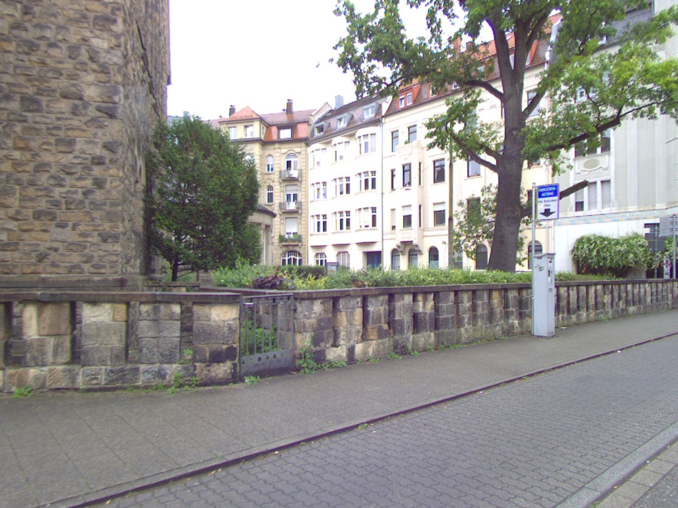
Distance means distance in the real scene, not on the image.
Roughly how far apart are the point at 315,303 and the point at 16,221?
17.7 feet

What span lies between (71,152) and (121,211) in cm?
124

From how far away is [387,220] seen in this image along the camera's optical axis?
46.3 metres

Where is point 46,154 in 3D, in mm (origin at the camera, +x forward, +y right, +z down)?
(8220, -4988, -1629)

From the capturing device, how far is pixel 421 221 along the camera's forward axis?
4302cm

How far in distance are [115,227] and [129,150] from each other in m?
2.11

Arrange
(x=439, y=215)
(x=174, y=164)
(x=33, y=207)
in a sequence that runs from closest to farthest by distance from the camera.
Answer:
(x=33, y=207) < (x=174, y=164) < (x=439, y=215)

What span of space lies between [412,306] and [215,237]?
639 cm

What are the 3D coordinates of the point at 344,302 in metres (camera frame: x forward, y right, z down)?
(7.11, 0.07, 0.69)

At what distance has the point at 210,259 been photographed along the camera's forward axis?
504 inches

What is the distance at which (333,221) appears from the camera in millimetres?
51541

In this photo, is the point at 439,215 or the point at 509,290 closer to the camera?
the point at 509,290

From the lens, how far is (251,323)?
7.50m

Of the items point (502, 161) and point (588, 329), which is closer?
point (588, 329)

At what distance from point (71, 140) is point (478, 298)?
795cm

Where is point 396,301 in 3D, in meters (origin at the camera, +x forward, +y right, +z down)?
(7.95, 0.94, 0.75)

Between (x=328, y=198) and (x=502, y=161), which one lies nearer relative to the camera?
(x=502, y=161)

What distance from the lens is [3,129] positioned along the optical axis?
803cm

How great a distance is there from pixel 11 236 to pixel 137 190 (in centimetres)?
432

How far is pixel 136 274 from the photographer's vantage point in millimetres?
11137

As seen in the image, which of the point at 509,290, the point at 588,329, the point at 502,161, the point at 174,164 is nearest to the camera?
the point at 509,290

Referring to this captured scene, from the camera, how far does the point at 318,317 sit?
267 inches

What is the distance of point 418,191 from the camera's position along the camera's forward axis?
4275cm
